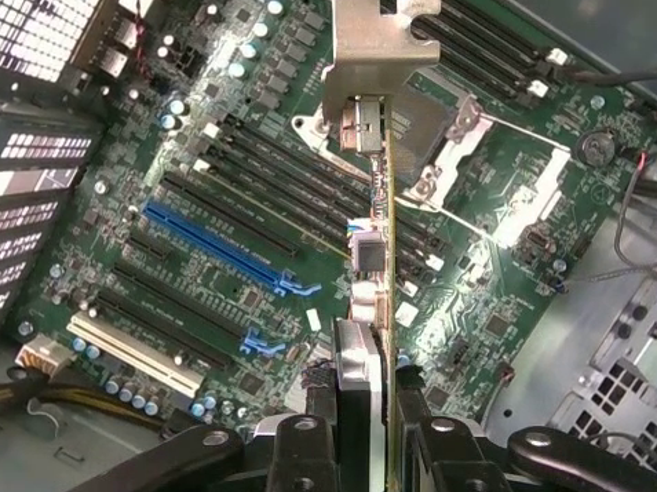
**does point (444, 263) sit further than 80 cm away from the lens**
nope

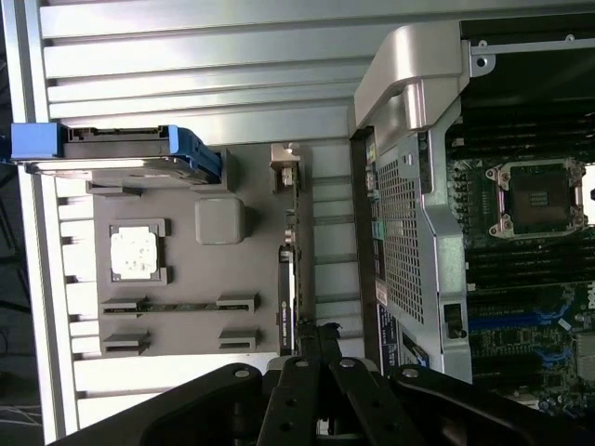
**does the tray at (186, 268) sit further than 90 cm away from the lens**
nope

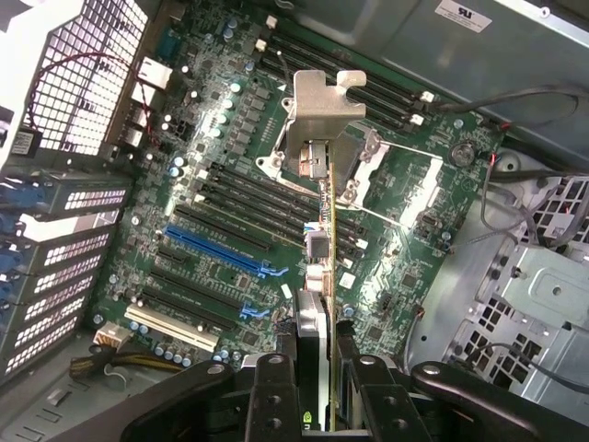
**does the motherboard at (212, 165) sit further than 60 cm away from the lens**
nope

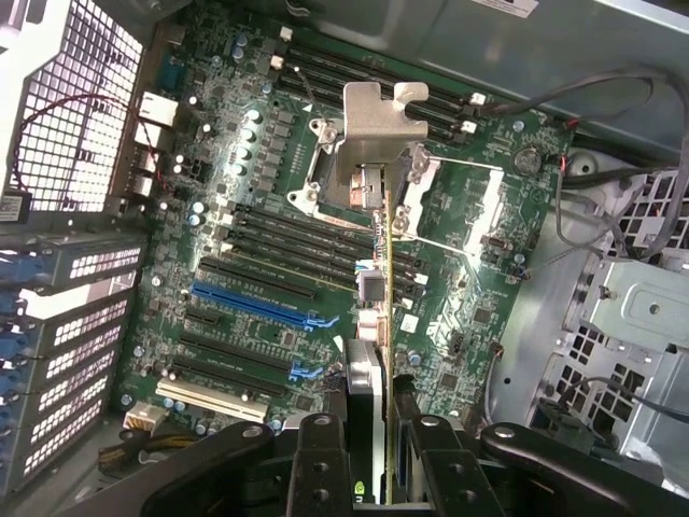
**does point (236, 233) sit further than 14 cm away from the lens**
yep

